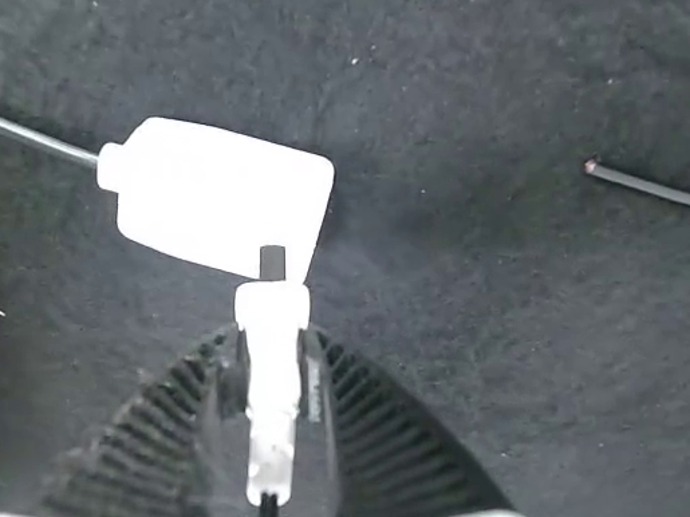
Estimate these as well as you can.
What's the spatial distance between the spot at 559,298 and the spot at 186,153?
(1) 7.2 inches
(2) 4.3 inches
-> (2)
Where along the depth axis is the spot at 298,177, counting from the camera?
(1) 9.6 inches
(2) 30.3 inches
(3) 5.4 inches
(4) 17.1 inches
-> (3)
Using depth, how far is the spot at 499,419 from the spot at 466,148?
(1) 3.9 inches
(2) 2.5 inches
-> (1)
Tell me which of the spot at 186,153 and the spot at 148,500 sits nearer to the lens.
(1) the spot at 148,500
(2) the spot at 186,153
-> (1)
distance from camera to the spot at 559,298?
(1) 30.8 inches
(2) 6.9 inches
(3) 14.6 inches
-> (2)
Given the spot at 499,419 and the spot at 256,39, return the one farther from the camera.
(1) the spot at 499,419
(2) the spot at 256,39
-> (1)
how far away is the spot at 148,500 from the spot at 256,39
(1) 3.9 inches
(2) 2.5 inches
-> (1)
